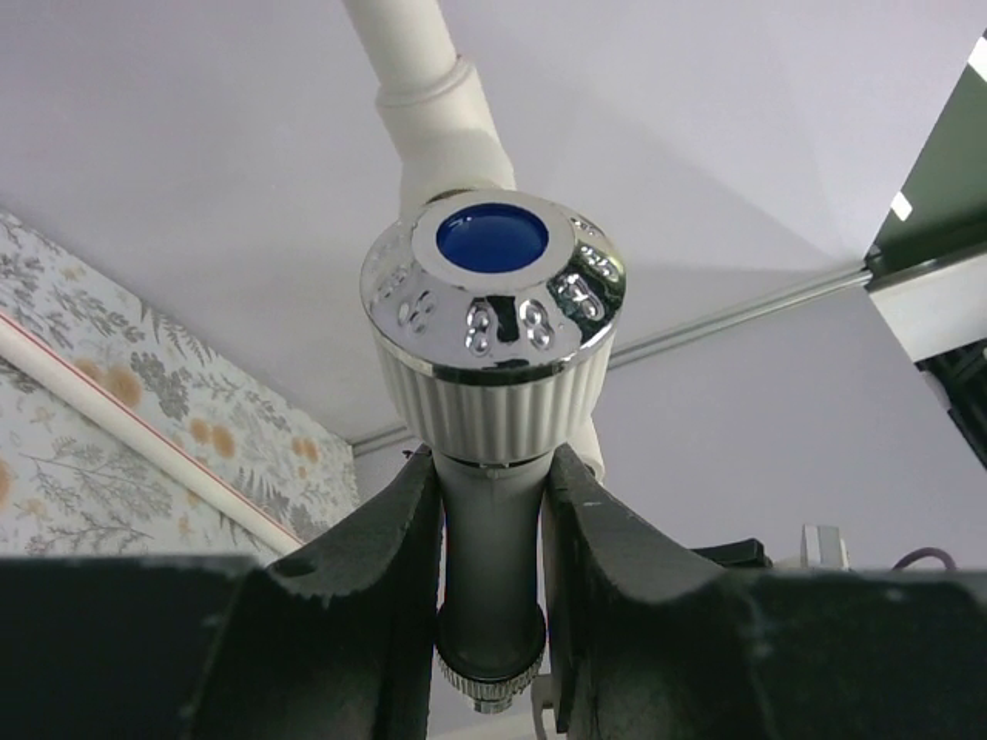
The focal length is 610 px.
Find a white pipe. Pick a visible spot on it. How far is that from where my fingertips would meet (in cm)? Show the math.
Where the fingertips would meet: at (494, 451), depth ≈ 14.9 cm
White pipe: at (434, 108), depth ≈ 19.4 cm
Forward = object depth - fingertip depth = 19.4 - 14.9 = 4.5 cm
Right of the fingertips ≈ -2.0 cm
Down from the fingertips ≈ -10.5 cm
Total distance = √(forward² + right² + down²) = √(4.5² + (-2.0)² + (-10.5)²) = 11.6 cm
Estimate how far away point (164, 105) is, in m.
0.467
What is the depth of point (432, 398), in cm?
8.1
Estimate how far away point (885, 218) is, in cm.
92.5
